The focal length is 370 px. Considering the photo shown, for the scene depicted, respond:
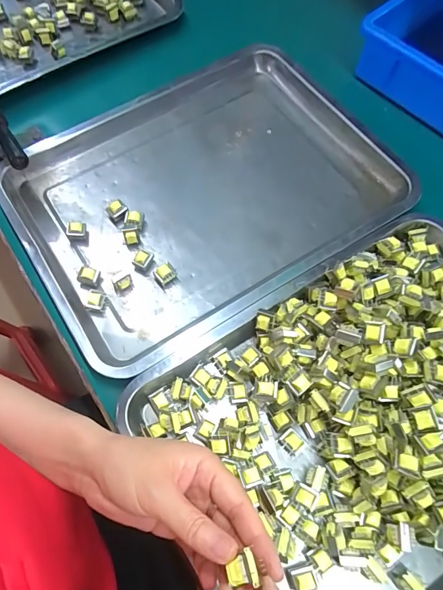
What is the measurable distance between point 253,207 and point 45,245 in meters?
0.234

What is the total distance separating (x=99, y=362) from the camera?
0.326 meters

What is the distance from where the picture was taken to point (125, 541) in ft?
1.127

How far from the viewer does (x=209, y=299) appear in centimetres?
38.2

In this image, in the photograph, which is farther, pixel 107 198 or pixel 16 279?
pixel 16 279

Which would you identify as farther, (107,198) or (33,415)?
(107,198)

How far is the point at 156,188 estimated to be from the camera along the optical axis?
43.9 centimetres

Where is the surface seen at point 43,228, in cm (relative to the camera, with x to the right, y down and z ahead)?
(-20.1, -7.1, 40.1)

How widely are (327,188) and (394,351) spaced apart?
20.6 centimetres

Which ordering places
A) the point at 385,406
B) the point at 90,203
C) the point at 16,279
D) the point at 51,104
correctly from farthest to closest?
the point at 16,279 → the point at 51,104 → the point at 90,203 → the point at 385,406

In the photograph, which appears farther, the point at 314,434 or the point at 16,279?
the point at 16,279

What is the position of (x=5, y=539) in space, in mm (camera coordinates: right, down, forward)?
(-122, 139, 183)

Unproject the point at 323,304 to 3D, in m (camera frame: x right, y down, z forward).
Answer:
(0.089, 0.013, 0.350)

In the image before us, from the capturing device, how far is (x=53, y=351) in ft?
3.308

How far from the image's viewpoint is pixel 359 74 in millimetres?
516

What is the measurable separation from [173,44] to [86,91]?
0.142 metres

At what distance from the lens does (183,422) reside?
0.313m

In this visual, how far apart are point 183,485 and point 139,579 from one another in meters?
0.195

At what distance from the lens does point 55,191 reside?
0.421 m

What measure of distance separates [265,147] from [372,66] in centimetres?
16.1

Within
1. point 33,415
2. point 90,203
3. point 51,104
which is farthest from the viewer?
point 51,104

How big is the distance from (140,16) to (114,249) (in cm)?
36.1

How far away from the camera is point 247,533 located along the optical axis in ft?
0.708
